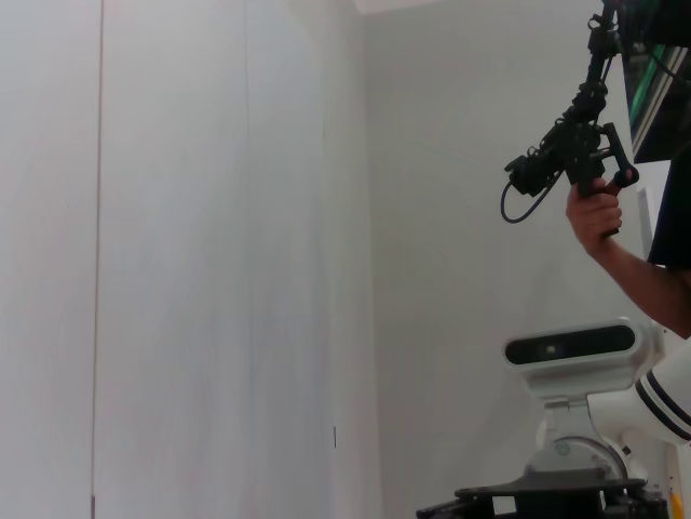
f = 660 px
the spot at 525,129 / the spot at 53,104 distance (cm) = 134.9
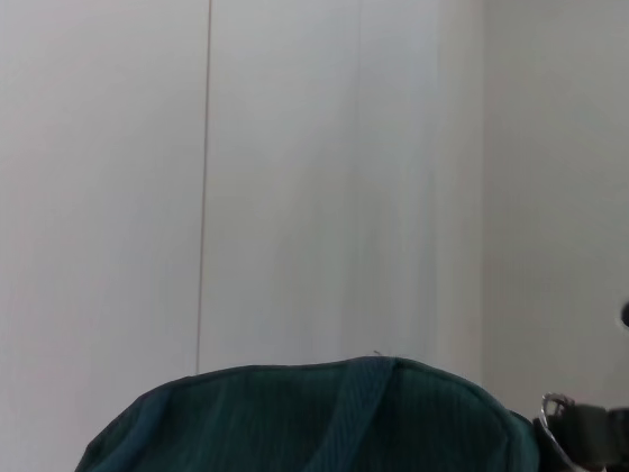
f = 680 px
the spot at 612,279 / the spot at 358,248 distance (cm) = 83.3
